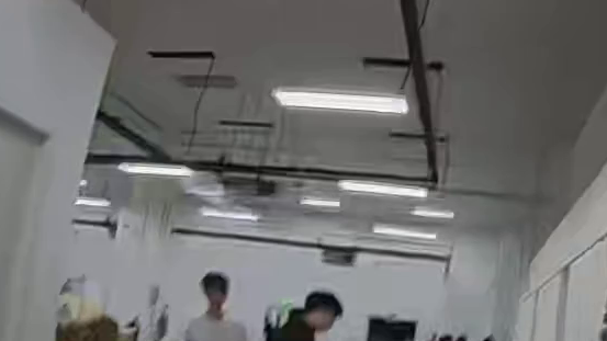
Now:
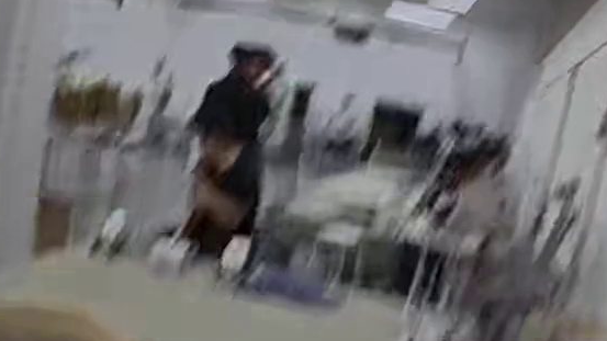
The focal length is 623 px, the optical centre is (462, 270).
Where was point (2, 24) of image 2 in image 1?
[2, 265]
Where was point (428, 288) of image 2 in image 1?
out of view
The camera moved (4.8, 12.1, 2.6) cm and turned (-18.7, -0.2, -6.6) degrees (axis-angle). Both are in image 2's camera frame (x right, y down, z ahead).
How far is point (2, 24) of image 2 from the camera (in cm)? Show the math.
In image 1: (2, 265)
Lens distortion: too large to triangulate
Estimated depth ≈ 272.4 cm
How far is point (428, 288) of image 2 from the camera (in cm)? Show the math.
In image 1: out of view, so can't triangulate
Estimated depth ≈ 406.5 cm
